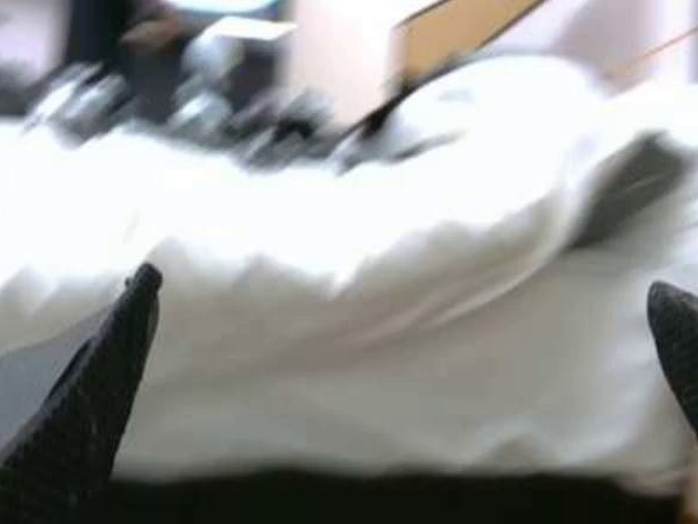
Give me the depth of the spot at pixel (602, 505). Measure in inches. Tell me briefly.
Maybe 30.8 in.
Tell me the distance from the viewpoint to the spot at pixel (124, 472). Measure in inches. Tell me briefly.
20.9 in from the camera.
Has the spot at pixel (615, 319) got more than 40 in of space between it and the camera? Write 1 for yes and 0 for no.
0
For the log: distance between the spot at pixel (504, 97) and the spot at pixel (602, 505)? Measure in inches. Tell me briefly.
Looks like 17.7 in.
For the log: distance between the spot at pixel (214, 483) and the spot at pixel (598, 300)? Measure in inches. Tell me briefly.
roughly 19.7 in
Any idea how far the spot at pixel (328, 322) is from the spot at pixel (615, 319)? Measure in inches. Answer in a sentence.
They're about 16.1 in apart.
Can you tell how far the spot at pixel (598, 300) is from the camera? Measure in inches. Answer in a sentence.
I'd say 28.7 in.
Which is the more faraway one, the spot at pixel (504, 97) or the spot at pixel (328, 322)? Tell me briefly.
the spot at pixel (504, 97)
